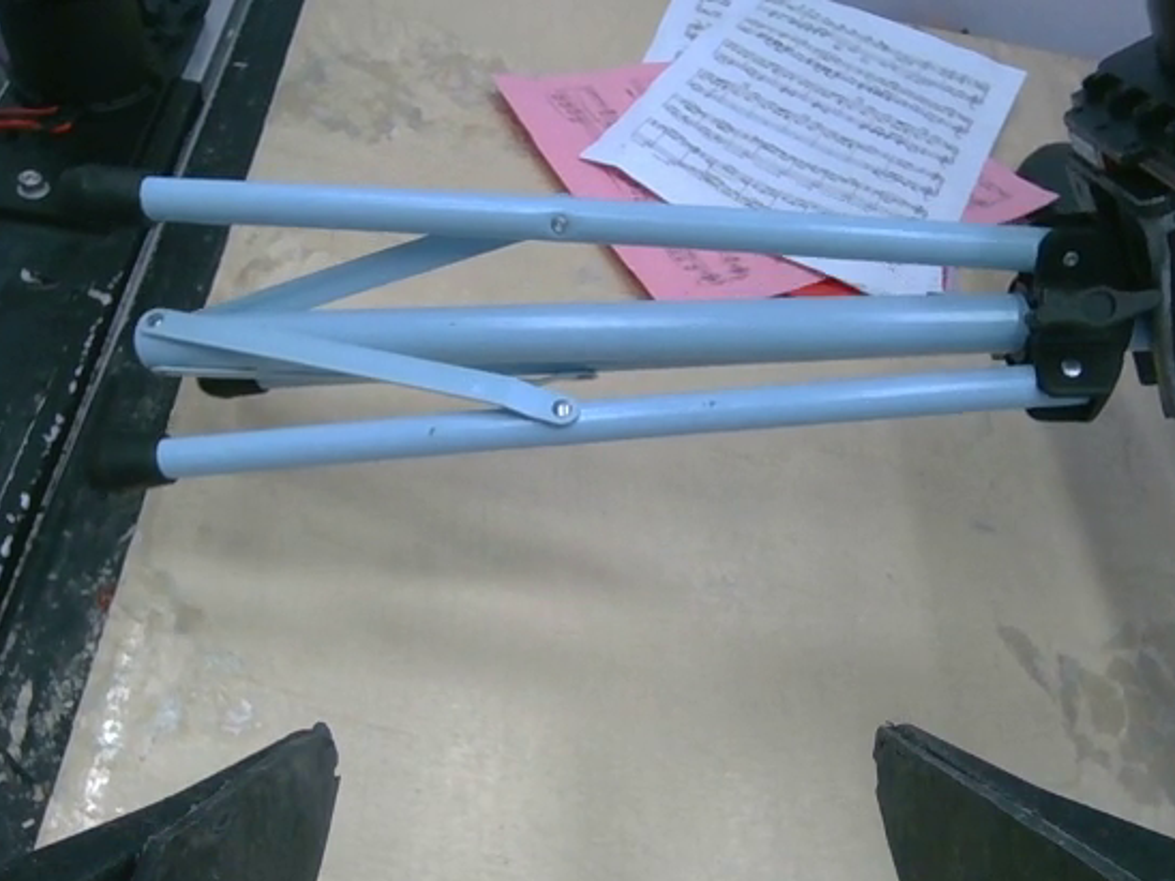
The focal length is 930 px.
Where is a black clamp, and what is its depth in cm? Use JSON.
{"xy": [1086, 301], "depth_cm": 26.8}
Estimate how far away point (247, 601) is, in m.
0.352
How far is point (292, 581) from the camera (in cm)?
36.0
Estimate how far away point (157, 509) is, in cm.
36.6
